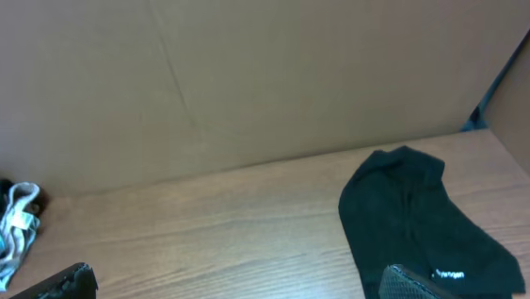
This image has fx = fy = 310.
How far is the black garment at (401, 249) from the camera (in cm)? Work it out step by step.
Real size ≈ 24.3 cm
Edges: (356, 263), (477, 227)
Apparent size = √((477 − 356)² + (263 − 227)²) = 126 px
Depth = focal length × real size / apparent size = 310 × 24.3 / 126 = 59.8 cm
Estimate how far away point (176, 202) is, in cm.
78.0
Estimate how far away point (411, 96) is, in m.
0.65
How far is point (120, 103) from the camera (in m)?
0.61
